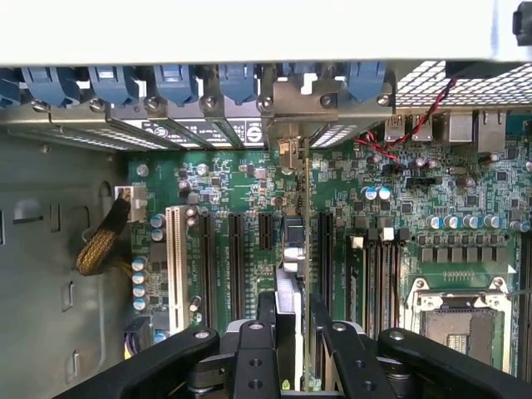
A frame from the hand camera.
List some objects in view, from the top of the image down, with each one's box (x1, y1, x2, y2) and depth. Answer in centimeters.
1. blue plastic latch: [346, 62, 386, 102]; 10.1 cm
2. blue plastic latch: [219, 64, 258, 105]; 10.3 cm
3. blue plastic latch: [154, 65, 199, 106]; 10.2 cm
4. blue plastic latch: [89, 66, 139, 106]; 10.3 cm
5. blue plastic latch: [22, 67, 80, 107]; 10.2 cm
6. red wire: [353, 78, 457, 162]; 20.4 cm
7. green motherboard: [129, 131, 532, 373]; 21.9 cm
8. white power connector: [114, 185, 148, 223]; 20.8 cm
9. black cable bundle: [76, 192, 131, 276]; 16.1 cm
10. white expansion slot: [165, 206, 190, 334]; 21.6 cm
11. black memory slot: [318, 212, 334, 314]; 22.1 cm
12. black expansion slot: [229, 213, 245, 320]; 21.6 cm
13. black memory slot: [199, 213, 218, 328]; 21.9 cm
14. black expansion slot: [259, 213, 273, 250]; 21.9 cm
15. blue capacitor: [150, 214, 165, 229]; 22.2 cm

